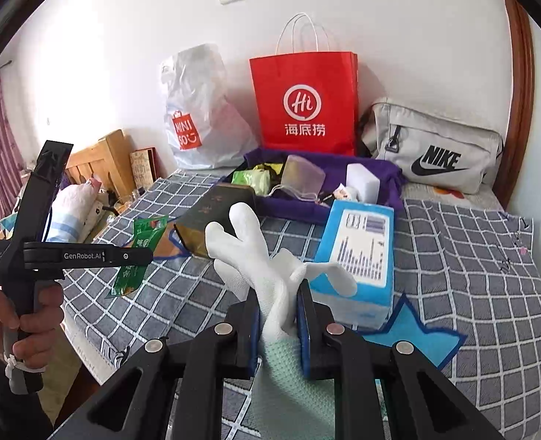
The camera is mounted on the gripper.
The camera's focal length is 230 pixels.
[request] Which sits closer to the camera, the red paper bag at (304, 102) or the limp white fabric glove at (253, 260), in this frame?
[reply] the limp white fabric glove
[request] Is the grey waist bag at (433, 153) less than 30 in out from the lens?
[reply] yes
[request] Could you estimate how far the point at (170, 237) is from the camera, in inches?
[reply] 15.2 in
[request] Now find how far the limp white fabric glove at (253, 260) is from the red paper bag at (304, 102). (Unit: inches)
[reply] 17.3 in
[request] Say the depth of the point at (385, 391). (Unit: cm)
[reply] 5.2 cm
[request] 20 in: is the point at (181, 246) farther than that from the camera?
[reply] no
